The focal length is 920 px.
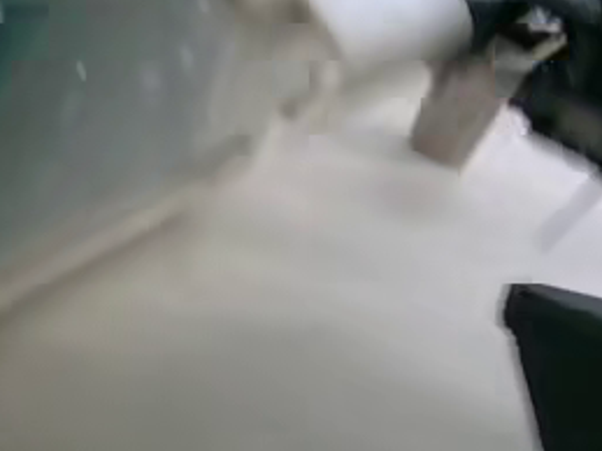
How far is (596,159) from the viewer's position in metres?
0.346

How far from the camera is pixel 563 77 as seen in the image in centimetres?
34.1

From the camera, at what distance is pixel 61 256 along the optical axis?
334 mm

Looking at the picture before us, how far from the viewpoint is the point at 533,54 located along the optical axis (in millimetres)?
346

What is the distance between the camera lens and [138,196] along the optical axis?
1.199 ft

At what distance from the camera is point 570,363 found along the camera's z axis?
93 mm

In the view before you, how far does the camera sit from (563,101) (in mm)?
342
